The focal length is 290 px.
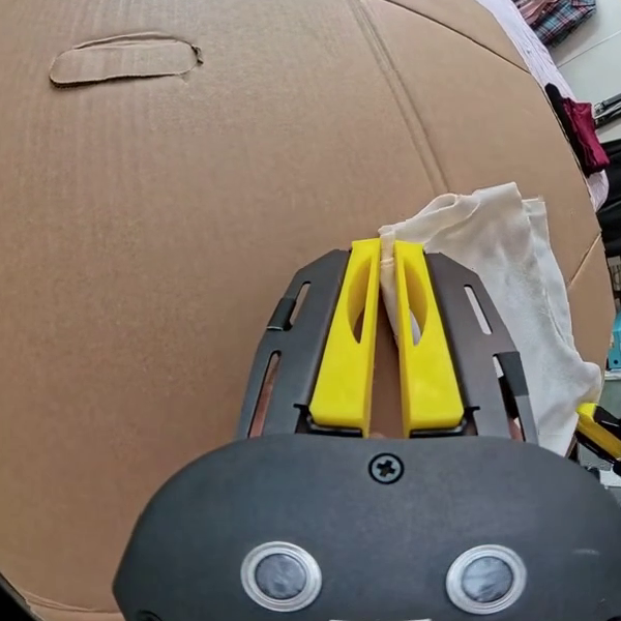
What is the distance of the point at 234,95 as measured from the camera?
203mm

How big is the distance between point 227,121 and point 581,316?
729mm

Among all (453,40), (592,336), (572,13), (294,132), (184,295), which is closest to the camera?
(184,295)

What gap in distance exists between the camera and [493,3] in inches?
24.83

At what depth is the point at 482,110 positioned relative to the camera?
1.190 feet

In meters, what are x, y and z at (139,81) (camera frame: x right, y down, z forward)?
(-0.153, -0.169, 0.171)

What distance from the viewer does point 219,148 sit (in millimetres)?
200

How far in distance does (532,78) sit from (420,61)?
29.44 inches

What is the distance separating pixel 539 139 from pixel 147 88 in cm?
79.3

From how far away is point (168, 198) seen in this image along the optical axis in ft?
0.608

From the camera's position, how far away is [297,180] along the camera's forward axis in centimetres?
22.4

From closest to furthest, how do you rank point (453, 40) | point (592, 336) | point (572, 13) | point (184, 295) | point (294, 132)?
point (184, 295) → point (294, 132) → point (453, 40) → point (592, 336) → point (572, 13)

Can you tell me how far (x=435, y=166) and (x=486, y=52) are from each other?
1.777 ft

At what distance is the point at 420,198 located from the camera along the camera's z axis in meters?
0.276

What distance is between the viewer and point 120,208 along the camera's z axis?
17.2 centimetres

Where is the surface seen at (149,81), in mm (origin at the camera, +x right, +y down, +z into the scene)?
(-145, -172, 174)

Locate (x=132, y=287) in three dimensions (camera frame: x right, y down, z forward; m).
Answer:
(-0.116, -0.009, 0.176)

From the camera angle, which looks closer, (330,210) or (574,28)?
(330,210)

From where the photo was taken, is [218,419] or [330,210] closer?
[218,419]

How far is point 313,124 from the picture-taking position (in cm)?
23.1

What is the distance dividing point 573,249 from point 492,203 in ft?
1.456

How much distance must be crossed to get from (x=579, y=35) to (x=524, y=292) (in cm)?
288.9

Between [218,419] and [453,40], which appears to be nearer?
[218,419]
